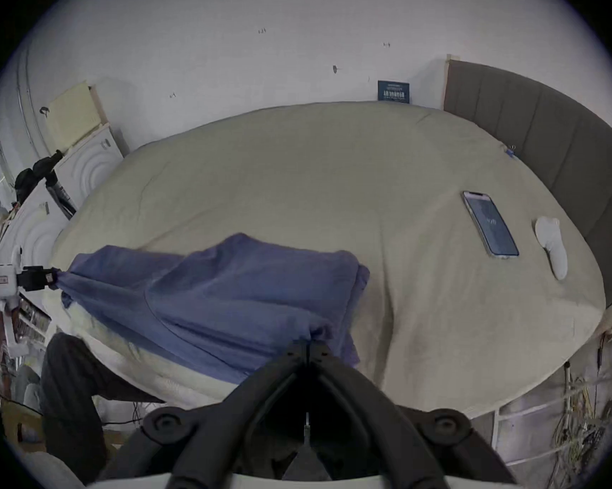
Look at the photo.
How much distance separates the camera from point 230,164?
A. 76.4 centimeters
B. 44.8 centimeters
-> B
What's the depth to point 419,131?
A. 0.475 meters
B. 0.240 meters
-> A
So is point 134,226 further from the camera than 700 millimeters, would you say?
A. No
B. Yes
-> A
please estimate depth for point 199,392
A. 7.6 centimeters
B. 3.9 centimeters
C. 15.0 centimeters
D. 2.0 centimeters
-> C
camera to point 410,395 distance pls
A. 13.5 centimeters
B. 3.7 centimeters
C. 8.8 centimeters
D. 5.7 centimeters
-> A
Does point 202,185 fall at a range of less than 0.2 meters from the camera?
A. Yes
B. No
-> B
